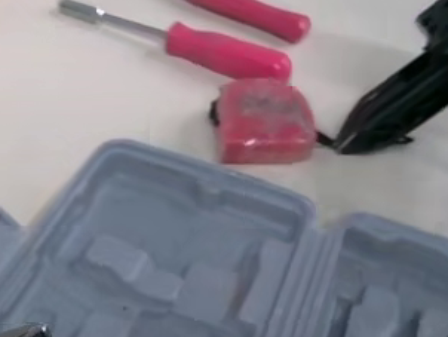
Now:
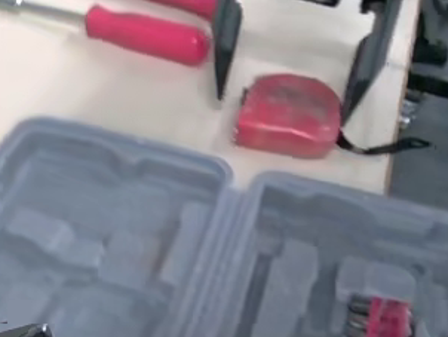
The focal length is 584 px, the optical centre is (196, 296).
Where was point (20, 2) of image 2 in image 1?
[101, 14]
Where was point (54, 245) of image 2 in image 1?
[132, 275]
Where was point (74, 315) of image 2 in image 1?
out of view
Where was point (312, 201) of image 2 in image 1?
[394, 245]
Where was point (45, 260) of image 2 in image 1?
[124, 289]
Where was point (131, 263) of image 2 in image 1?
[209, 298]
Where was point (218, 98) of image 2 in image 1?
hidden
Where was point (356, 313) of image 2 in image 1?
out of view
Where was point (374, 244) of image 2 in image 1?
out of view
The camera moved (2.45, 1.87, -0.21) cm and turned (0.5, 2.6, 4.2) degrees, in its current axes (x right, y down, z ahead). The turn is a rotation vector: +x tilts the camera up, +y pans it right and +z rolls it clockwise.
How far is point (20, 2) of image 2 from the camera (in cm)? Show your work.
Match in image 1: (101, 14)
Lens distortion: small
Without the rotation = (101, 14) rotated by (-0.5, -2.6, -4.2) degrees = (54, 26)
Shift in x = 54 - 20 = 34 px
Pixels from centre = 54 - 196 = -142 px
Depth = (focal length * move right - pixels from centre * move ahead) / shift = (584 * 2.45 - (-142) * (-0.21)) / 34 = (1430.8 - 29.82) / 34 = 1400.98 / 34 = 41.2 cm
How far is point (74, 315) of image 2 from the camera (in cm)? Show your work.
Match in image 1: out of view, so can't triangulate
Depth by eye ~ 25.5 cm
